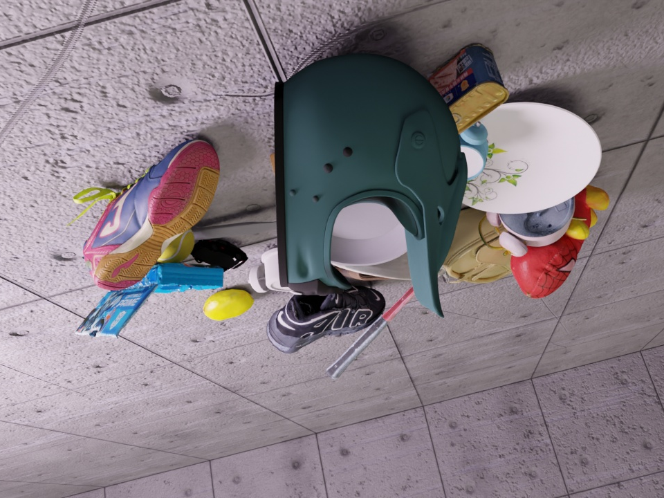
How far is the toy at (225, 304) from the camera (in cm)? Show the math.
Edges: (203, 311), (252, 297)
Actual size ≈ 9.5 cm
Size in pixels = sqrt((252 - 203)^2 + (311 - 297)^2) = 51 px
Focal length ≈ 630 px
Distance = focal length * actual size / size in pixels = 630 * 9.5 / 51 = 117.4 cm
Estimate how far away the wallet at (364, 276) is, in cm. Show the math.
Edges: (334, 266), (390, 279)
Actual size ≈ 10.5 cm
Size in pixels = sqrt((390 - 334)^2 + (279 - 266)^2) = 57 px
Distance = focal length * actual size / size in pixels = 630 * 10.5 / 57 = 116.1 cm
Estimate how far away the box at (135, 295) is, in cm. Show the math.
Edges: (76, 333), (219, 267)
Actual size ≈ 22.7 cm
Size in pixels = sqrt((219 - 76)^2 + (333 - 267)^2) = 157 px
Distance = focal length * actual size / size in pixels = 630 * 22.7 / 157 = 91.1 cm
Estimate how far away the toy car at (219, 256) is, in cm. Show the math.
Edges: (194, 244), (246, 260)
Actual size ≈ 8.4 cm
Size in pixels = sqrt((246 - 194)^2 + (260 - 244)^2) = 54 px
Distance = focal length * actual size / size in pixels = 630 * 8.4 / 54 = 98.0 cm
